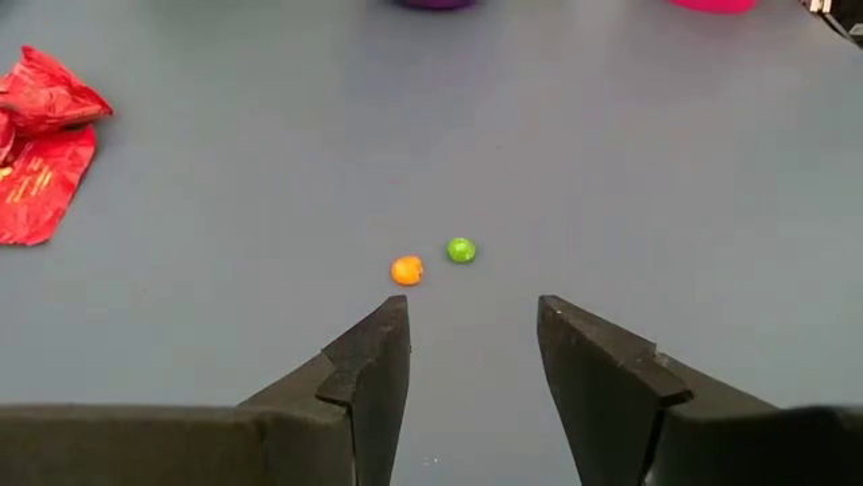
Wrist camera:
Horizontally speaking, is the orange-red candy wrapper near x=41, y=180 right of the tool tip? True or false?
False
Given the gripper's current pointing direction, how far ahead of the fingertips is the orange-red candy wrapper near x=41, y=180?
5.6 inches
